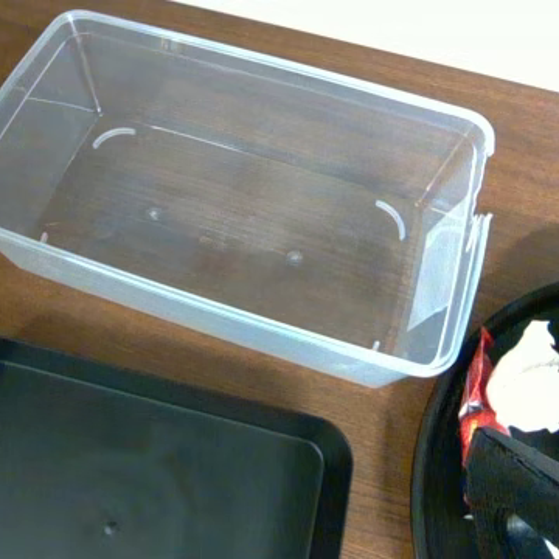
the shallow black rectangular tray @ (148,468) ahead of fingertips along the gripper's axis: 17 centimeters.
L/R of the shallow black rectangular tray @ (148,468) w.r.t. gripper: Left.
Up or down in image to aim the gripper at the shallow black rectangular tray @ (148,468): Down.
